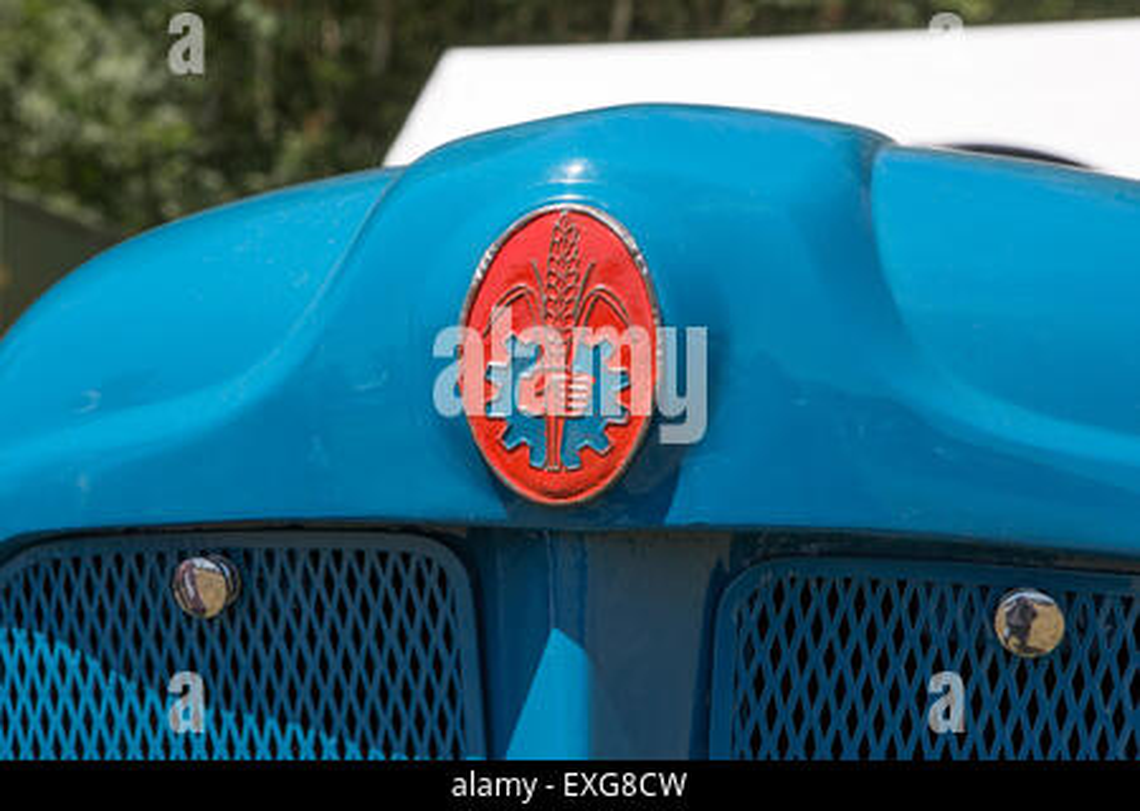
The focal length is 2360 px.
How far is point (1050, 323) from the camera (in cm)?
88.3
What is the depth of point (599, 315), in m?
0.875
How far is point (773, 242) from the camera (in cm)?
88.2
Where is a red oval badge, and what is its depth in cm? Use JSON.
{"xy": [561, 353], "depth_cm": 87.7}
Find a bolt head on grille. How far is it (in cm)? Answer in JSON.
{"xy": [1029, 624], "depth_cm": 90.5}
